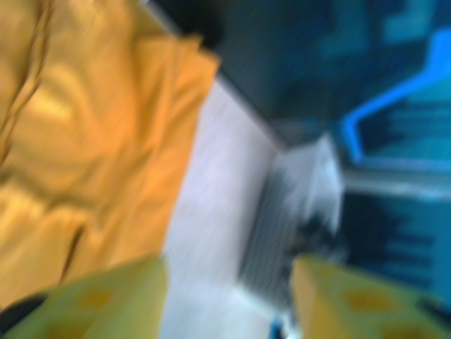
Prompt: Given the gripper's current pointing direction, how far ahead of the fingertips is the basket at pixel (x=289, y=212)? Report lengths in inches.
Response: 12.3

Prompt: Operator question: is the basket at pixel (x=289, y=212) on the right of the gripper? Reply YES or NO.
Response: YES

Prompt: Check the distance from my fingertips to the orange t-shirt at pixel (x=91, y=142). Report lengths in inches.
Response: 7.3

